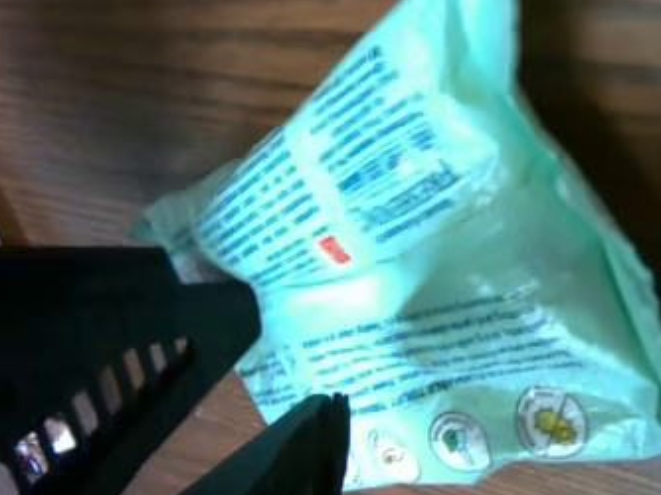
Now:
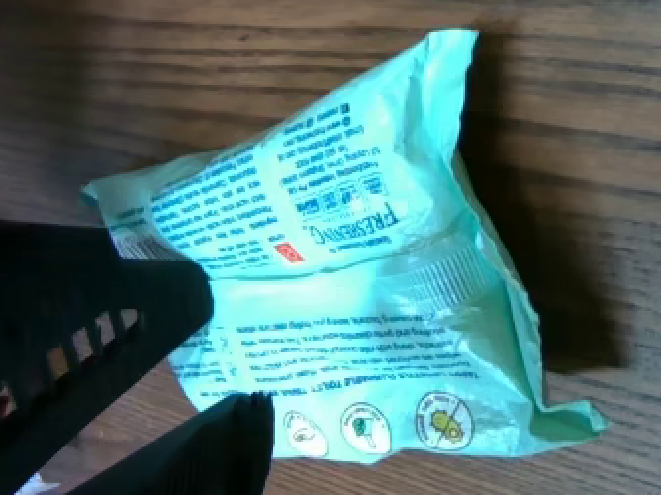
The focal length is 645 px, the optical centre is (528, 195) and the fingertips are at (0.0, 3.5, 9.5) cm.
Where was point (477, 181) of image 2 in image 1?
[547, 109]
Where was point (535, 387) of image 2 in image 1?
[657, 365]
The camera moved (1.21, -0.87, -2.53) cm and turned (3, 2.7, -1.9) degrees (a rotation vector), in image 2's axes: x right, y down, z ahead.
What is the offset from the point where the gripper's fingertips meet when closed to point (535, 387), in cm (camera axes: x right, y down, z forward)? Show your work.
Same point in image 1: (657, 365)
Lens distortion: small
With the camera's turn undone = (657, 365) rotated by (-3, -2.7, 1.9) degrees = (621, 404)
Disparity in x = 621 - 535 = 86 px
Pixels from centre = 621 - 528 = 93 px
Depth = (focal length * move right - pixels from centre * move ahead) / disparity = (645 * 1.21 - 93 * (-2.53)) / 86 = (780.45 - (-235.29)) / 86 = 1015.74 / 86 = 11.8 cm
Right of the camera = (x - centre x) * depth / focal length = (535 - 528) * 11.8 / 645 = 0.1 cm
Down from the camera = (y - centre y) * depth / focal length = (387 - 195) * 11.8 / 645 = 3.5 cm
From the fingertips = (right, down, depth) - fingertips = (0.1, 3.5, 11.8) - (0.0, 3.5, 9.5) = (0.1, 0.0, 2.3) cm
If I closed now, would that point be between the fingertips? no
